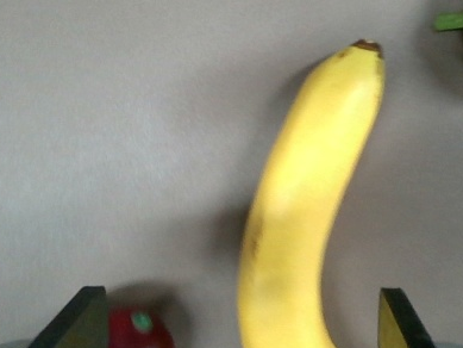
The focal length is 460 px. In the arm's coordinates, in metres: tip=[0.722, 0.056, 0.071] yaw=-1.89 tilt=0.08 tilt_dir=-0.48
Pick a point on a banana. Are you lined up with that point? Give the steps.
Banana: at (298, 241)
Going straight down, the gripper lands at: (247, 280)
Error right in the picture ~ 0.023 m
Error up in the picture ~ 0.017 m
Picture right, in the arm's axes = (cos(yaw), sin(yaw)) = (cos(-1.89), sin(-1.89)) = (-0.314, -0.949)
Picture up, in the arm's axes = (-sin(yaw), cos(yaw)) = (0.949, -0.314)
Move = error right * picture right + error up * picture up = 0.023 * (-0.314, -0.949) + 0.017 * (0.949, -0.314) = (0.009, -0.027) m
Target = tip + move = (0.722, 0.056) + (0.009, -0.027) = (0.731, 0.029) m
Distance to move = sqrt(0.009**2 + (-0.027)**2) = 0.028 m
Lined up (within 0.02 m)? 0.028 >= 0.02, so no
